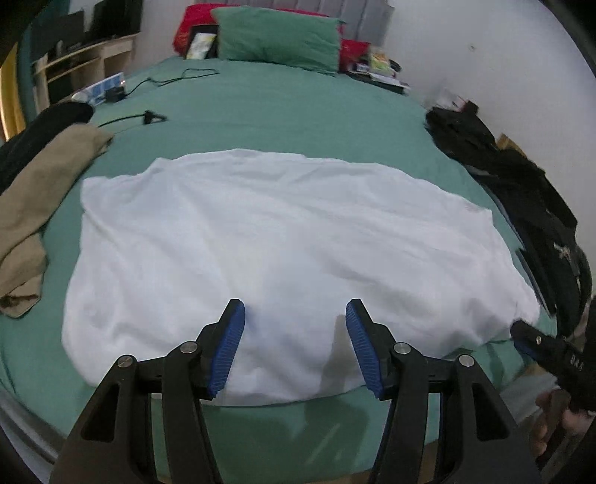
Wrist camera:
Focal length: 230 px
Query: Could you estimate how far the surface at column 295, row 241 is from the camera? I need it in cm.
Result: 15.2
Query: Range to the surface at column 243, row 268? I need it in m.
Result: 0.142
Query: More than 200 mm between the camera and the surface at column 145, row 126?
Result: yes
